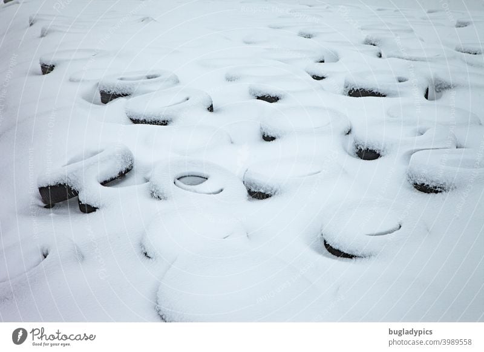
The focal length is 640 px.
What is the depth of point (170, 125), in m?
3.892
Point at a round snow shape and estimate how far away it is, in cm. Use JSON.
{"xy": [235, 288], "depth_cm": 295.3}
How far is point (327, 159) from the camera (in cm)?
360.9
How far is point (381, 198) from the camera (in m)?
3.397
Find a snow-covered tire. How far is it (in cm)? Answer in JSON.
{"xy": [397, 140], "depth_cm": 371.2}
